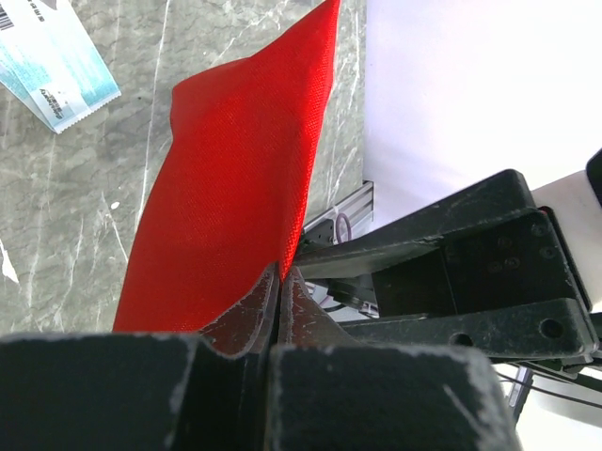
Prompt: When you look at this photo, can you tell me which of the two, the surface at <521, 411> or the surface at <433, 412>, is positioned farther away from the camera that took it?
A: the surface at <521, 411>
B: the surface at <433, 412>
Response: A

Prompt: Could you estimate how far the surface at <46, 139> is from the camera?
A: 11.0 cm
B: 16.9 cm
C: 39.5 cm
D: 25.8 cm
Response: D

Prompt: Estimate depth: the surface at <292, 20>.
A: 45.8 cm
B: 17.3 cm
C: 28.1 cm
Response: A

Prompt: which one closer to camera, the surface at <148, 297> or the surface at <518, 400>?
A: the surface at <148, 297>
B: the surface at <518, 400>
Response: A

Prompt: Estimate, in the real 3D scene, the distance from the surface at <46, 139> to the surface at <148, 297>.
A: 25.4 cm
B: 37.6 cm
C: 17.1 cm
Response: C

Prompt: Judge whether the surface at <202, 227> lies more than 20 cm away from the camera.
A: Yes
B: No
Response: B

